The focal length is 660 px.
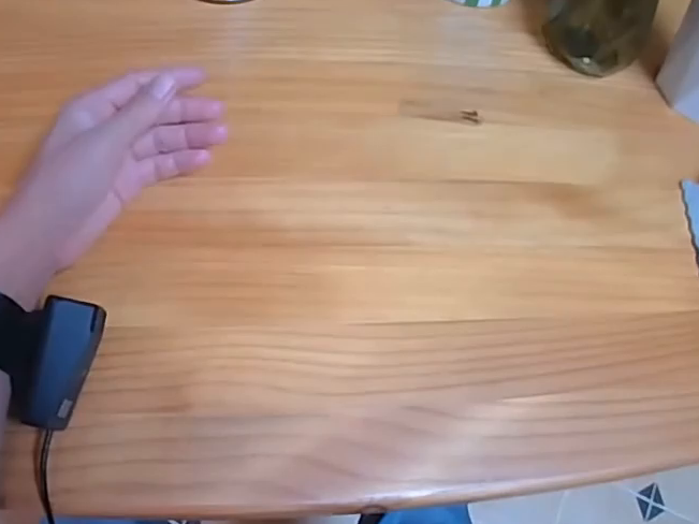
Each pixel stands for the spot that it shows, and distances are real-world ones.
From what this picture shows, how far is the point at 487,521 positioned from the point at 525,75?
0.832 m

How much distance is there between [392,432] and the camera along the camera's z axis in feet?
1.201

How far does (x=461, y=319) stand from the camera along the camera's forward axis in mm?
404

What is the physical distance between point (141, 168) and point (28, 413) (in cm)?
16.7

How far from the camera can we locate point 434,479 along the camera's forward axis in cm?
36.3

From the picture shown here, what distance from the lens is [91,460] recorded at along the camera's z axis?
0.326 meters

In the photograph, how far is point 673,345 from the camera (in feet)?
1.421

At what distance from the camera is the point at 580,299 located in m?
0.430

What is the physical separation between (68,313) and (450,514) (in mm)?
470

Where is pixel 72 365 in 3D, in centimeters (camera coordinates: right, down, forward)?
(-14.1, 5.4, 31.4)

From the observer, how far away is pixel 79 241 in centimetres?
35.1

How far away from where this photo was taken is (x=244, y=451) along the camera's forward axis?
0.343 meters

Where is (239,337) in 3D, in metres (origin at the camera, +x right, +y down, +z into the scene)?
(-0.062, 0.043, 0.370)

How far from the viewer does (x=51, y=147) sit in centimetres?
32.8

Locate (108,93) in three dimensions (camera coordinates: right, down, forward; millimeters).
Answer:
(-139, -100, 359)
